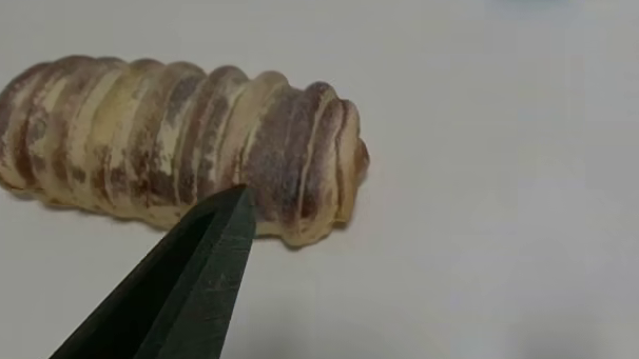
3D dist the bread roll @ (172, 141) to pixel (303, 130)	48 millimetres.
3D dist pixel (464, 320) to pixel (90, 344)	173 millimetres.
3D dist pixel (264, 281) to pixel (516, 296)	96 millimetres.
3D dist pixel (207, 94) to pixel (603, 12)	199 millimetres.
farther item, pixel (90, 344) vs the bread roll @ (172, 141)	The bread roll @ (172, 141).
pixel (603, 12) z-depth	333 millimetres.
